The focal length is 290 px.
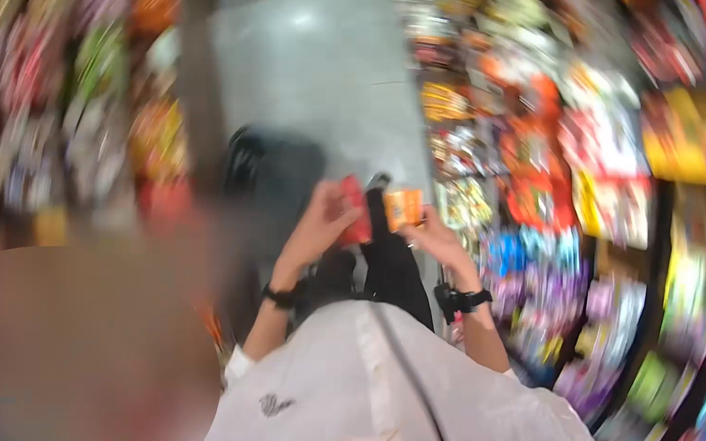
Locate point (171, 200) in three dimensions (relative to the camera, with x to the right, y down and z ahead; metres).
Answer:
(-0.577, -0.066, 0.799)

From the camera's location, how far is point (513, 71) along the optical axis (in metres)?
0.724

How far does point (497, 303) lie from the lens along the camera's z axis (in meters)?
1.113

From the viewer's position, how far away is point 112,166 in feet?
1.973

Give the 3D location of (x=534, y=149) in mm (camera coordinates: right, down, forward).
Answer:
(533, -202, 709)

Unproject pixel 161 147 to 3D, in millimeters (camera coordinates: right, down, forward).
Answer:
(-619, -241, 776)

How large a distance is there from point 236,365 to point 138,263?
53.0 cm

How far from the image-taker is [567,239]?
780 mm

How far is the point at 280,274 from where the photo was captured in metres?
0.447

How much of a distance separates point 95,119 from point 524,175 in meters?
1.359

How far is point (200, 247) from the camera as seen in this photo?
34.44 inches

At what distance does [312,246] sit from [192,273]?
61.0cm

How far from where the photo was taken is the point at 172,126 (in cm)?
80.1

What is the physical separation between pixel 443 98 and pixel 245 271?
124.3 centimetres

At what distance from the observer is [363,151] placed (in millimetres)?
1417

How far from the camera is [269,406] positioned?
0.844 ft

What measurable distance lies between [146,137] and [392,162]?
1.141 metres

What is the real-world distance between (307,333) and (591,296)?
89.1 centimetres
